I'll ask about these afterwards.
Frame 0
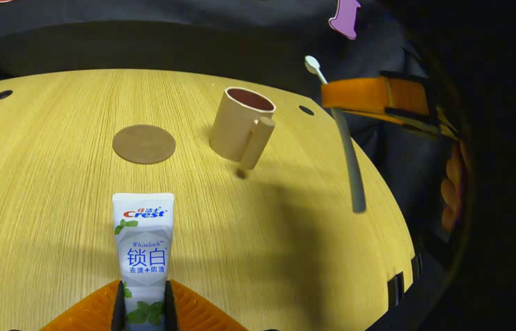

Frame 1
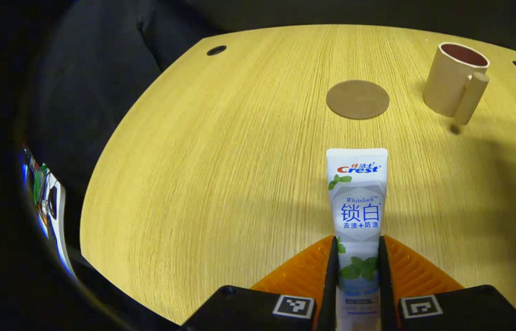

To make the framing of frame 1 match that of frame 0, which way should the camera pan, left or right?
right
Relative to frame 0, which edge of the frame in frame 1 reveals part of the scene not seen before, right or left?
left
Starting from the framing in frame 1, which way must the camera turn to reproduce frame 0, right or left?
right
